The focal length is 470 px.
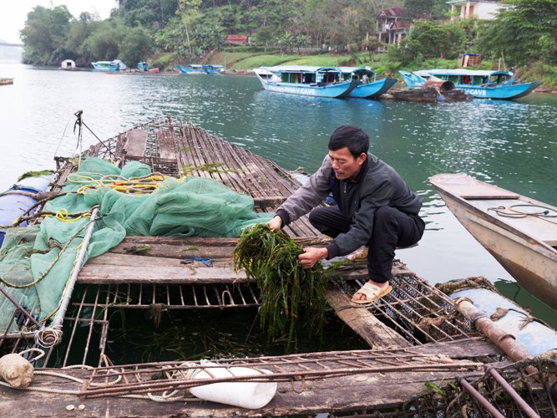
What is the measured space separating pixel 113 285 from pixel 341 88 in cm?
2815

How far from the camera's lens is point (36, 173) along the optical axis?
27.4ft

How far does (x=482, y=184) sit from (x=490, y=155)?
7.91 meters

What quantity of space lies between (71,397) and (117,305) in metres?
1.44

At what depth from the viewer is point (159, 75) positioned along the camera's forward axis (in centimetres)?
5537

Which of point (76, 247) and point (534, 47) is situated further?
point (534, 47)

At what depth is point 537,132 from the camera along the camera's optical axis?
1928 cm

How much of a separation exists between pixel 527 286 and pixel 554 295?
0.64 m

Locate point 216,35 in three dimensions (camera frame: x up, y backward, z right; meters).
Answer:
(25.67, -69.40, -9.17)

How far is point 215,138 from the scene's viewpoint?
37.0ft

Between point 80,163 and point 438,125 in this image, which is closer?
point 80,163

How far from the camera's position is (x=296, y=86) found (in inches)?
1339

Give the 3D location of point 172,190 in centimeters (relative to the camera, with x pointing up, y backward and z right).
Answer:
(22, -543, -123)

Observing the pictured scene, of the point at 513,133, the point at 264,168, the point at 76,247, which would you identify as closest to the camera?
the point at 76,247

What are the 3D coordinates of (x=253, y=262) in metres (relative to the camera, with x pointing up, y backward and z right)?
(-0.45, -3.90, -0.21)

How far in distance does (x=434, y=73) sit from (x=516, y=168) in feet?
73.2

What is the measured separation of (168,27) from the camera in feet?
250

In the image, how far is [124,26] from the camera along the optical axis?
77.7 m

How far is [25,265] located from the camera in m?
4.11

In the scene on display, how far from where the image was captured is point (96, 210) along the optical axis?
204 inches

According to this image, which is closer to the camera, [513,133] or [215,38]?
[513,133]

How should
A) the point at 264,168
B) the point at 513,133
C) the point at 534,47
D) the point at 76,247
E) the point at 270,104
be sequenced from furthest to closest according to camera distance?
the point at 534,47 > the point at 270,104 > the point at 513,133 > the point at 264,168 > the point at 76,247

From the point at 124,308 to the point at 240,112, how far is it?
68.4ft
